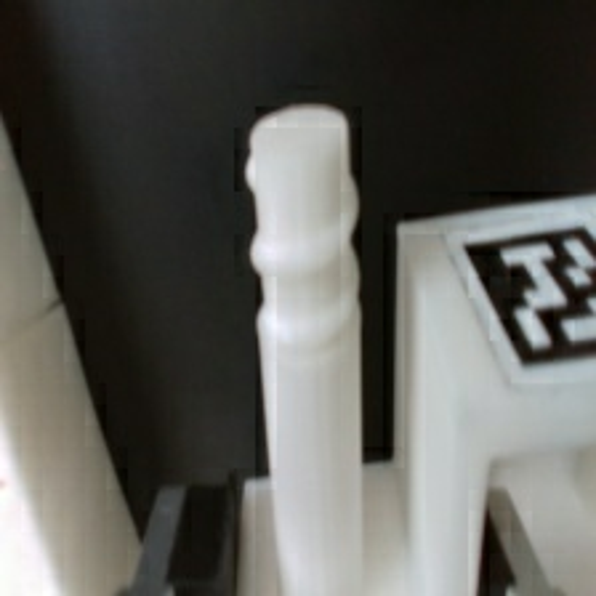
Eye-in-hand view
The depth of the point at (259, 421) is thirteen centimetres.
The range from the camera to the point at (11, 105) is twelve centimetres.
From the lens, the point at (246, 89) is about eleven centimetres away.
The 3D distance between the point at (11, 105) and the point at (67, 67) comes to two centimetres.
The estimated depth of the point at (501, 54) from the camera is eleven centimetres.
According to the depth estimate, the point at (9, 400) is ten centimetres from the camera.
